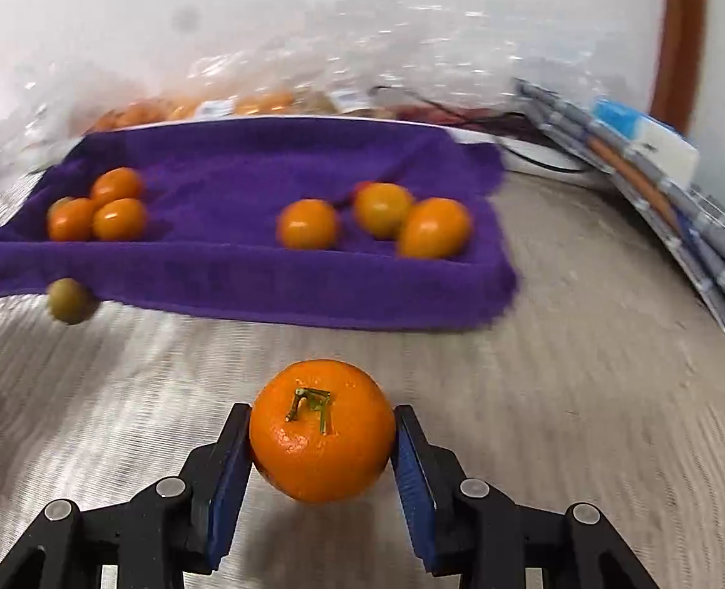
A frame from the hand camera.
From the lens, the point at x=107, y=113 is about 352 mm away.
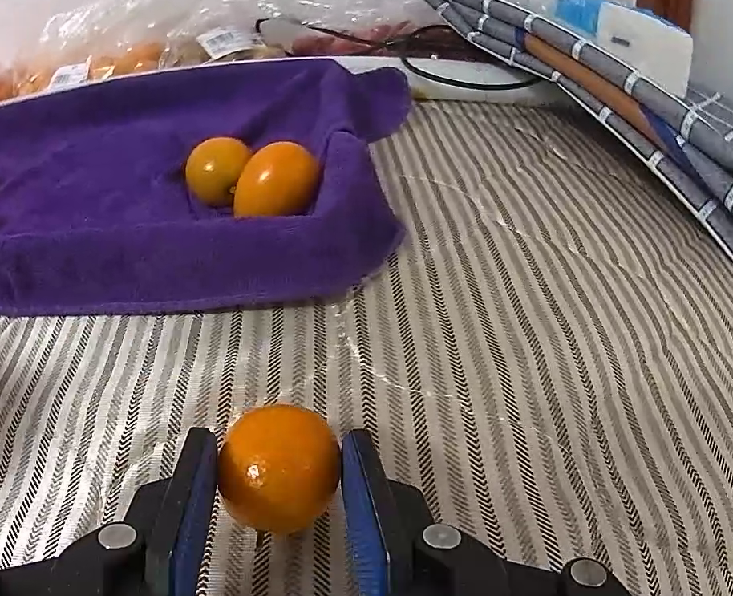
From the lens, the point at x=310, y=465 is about 106 mm away.
